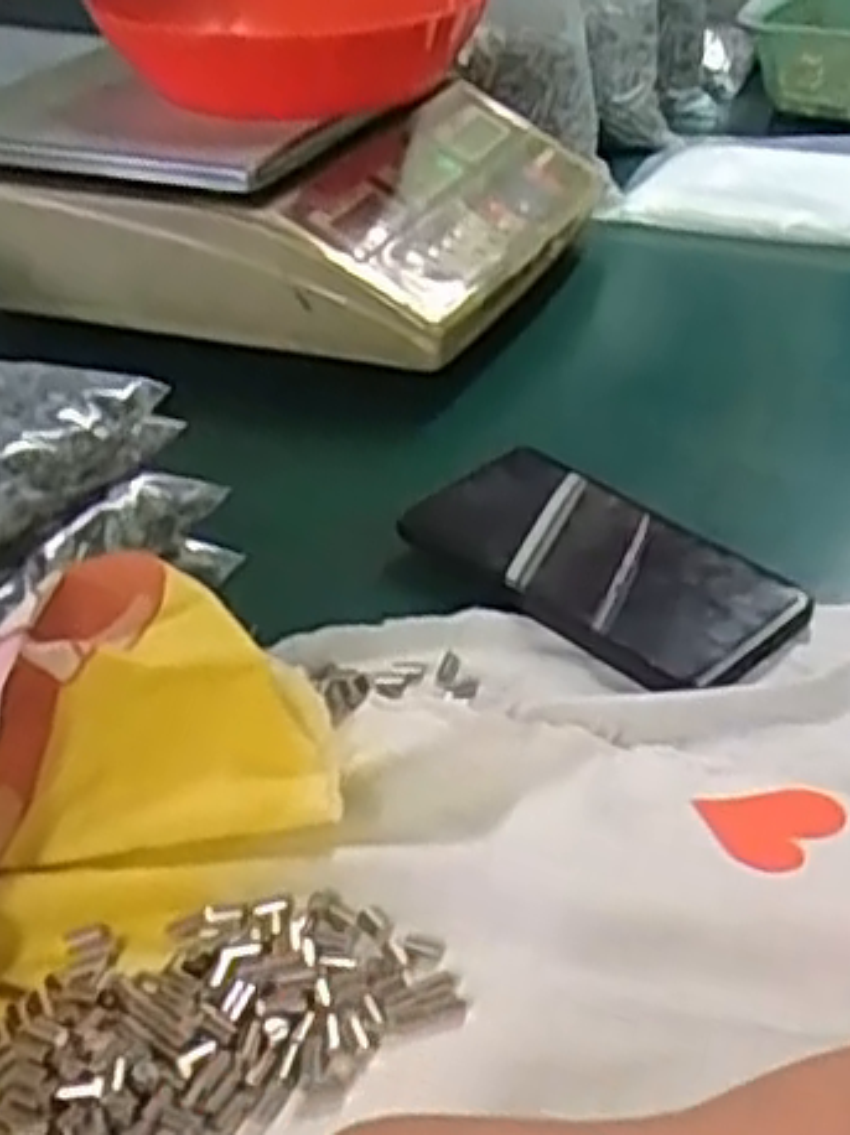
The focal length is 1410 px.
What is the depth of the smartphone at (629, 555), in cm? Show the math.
Edges: (441, 488), (764, 660)
Physical span across the view ≈ 14.3 cm
Apparent span = √((764 − 441)² + (660 − 488)²) = 366 px
Distance = focal length × physical span ÷ apparent span = 1410 × 14.3 ÷ 366 = 55.1 cm
